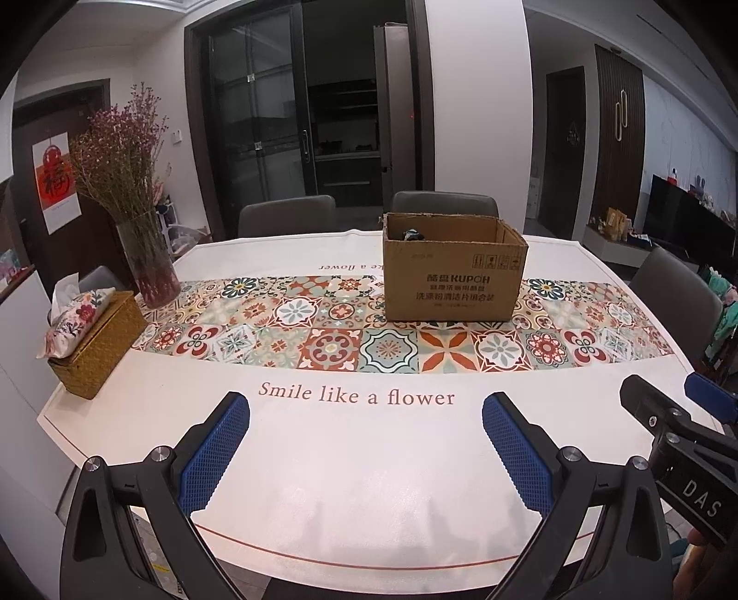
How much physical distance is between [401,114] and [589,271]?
4.715 feet

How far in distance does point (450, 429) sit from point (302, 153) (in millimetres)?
1767

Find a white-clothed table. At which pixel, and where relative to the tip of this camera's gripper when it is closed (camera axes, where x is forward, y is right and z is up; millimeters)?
(351, 485), offset (144, -16, -155)

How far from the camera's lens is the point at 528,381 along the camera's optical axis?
36.8 cm

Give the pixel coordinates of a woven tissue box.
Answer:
[92,339]

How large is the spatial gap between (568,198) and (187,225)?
12.475 feet

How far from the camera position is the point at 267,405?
1.216ft

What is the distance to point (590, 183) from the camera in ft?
6.349

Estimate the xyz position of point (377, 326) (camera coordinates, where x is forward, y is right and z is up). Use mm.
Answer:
(501, 22, -21)

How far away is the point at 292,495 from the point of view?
264 mm

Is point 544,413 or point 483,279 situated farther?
point 483,279

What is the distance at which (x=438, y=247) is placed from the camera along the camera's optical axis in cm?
40.8

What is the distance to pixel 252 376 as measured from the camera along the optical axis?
0.416 meters

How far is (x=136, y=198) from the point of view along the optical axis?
1.538 ft

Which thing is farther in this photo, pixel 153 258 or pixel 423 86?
pixel 423 86

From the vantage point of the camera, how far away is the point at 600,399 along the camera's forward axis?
1.026 feet

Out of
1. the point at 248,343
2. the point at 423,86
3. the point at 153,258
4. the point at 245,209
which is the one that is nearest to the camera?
the point at 248,343

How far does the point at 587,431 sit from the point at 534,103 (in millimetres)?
4280

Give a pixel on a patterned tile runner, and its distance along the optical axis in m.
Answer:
[332, 344], 0.468 m

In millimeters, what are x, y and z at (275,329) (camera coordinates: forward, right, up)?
(509, -168, -29)

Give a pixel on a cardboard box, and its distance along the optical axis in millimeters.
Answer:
[455, 286], 446 millimeters

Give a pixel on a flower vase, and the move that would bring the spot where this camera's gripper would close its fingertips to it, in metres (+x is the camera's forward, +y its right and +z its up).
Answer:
(150, 268), offset (0.439, -0.552, 0.152)
